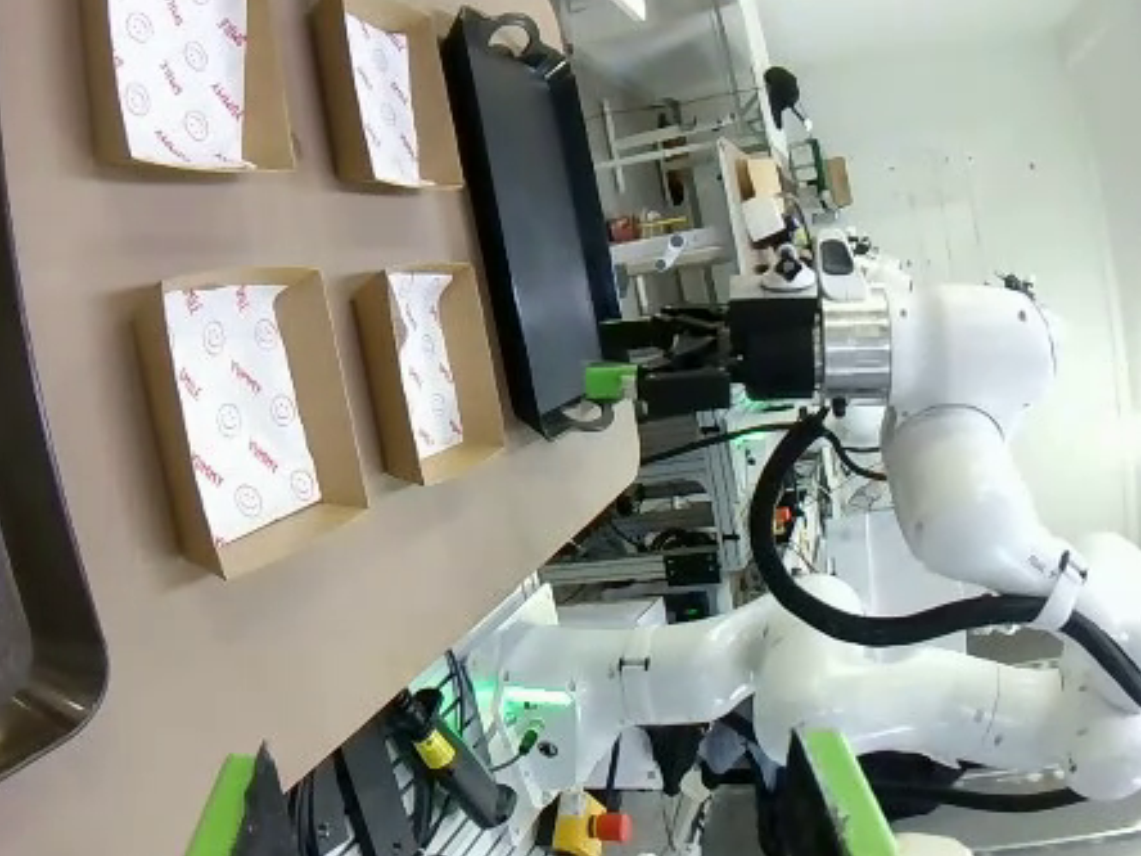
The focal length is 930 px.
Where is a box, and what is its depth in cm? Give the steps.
Location: (299, 309)
Edges: (222, 271), (281, 555)
Span in pixels = √((281 - 222)² + (555 - 271)²) = 290 px
Actual span ≈ 15.5 cm
Distance from the camera = focal length × actual span / span in pixels = 930 × 15.5 / 290 = 49.7 cm
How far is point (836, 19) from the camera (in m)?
3.980
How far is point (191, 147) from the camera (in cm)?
45.2
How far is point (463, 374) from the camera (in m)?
0.722
